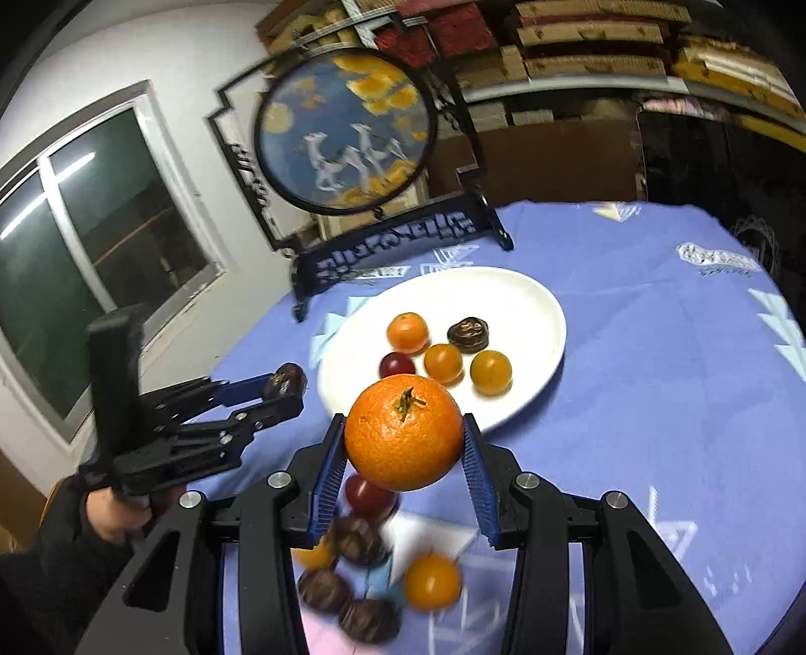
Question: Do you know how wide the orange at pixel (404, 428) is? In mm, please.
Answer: Around 44 mm, I'd say.

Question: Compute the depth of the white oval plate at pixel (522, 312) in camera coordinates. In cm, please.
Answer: It's about 32.1 cm away.

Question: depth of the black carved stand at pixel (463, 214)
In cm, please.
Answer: I'd estimate 51.1 cm.

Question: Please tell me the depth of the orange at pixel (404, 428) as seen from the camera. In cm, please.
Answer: 10.0 cm or so.

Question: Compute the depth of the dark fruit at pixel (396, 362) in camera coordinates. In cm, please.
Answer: Its depth is about 28.9 cm.

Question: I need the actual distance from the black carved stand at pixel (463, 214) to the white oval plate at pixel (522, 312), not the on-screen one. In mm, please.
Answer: ~273 mm

